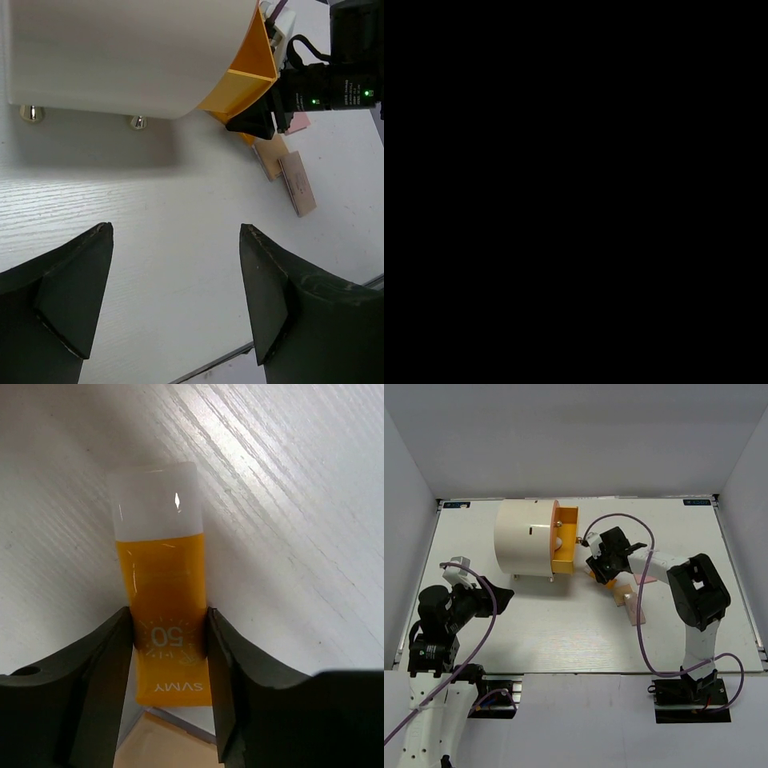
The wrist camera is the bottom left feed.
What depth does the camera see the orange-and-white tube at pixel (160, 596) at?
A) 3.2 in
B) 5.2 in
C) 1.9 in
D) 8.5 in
B
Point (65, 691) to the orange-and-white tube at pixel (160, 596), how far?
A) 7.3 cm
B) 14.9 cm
A
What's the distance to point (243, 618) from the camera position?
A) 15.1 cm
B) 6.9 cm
A
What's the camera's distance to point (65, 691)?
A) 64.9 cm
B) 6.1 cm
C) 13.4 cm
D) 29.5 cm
B
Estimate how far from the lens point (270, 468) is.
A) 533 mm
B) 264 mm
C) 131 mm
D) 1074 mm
C
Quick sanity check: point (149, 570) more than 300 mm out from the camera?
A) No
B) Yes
A
